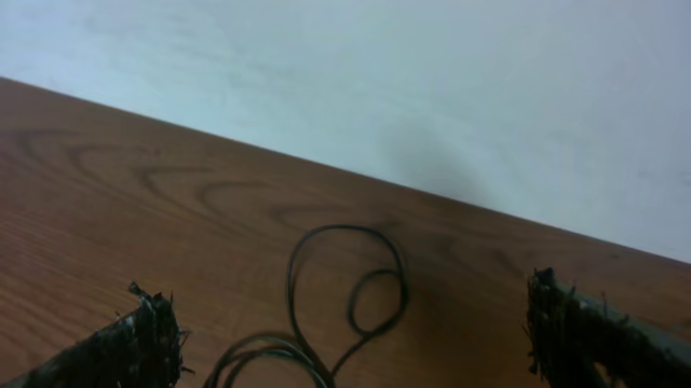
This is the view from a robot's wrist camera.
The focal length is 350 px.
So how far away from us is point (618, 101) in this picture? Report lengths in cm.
Approximately 33.8 cm.
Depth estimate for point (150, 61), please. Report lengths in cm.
Approximately 46.1 cm.
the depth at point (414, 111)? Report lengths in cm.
Approximately 40.7 cm.
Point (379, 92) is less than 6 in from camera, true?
No.
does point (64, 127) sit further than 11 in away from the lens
Yes.
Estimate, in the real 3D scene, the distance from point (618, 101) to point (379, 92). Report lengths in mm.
Approximately 236 mm.
